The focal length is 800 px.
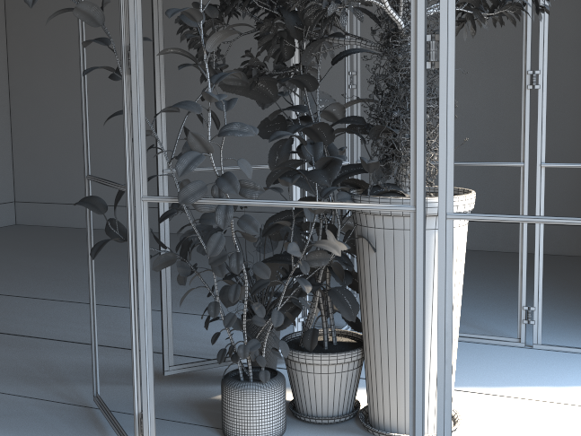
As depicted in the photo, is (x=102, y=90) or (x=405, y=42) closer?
(x=405, y=42)

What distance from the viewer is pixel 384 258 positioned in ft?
11.3

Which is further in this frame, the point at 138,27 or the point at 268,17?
the point at 268,17

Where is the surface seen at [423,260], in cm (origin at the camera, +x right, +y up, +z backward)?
(44, -14, -261)

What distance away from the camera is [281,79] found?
3603mm

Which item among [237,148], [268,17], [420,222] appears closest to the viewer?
[420,222]

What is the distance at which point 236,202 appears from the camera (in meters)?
2.88

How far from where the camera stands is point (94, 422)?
3841 mm

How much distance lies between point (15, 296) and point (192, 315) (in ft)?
5.52

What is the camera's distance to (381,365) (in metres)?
3.55

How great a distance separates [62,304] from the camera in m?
6.26

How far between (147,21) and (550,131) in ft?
16.3

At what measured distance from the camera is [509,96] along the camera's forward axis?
8.08 m

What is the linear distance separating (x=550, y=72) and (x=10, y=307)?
5485 mm

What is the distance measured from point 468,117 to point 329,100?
438 centimetres

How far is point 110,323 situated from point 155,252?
2947mm

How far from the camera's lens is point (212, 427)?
375 cm

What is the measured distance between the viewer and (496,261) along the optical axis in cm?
778

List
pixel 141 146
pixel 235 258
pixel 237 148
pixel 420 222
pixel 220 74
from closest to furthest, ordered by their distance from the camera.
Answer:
pixel 420 222 → pixel 220 74 → pixel 141 146 → pixel 235 258 → pixel 237 148

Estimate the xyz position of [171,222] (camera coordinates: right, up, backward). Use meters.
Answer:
(-1.49, -0.05, -9.98)

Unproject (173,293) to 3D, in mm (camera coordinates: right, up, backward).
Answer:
(-956, -621, -6574)

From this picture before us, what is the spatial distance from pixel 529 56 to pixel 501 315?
1.95 metres

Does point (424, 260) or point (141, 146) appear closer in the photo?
point (424, 260)
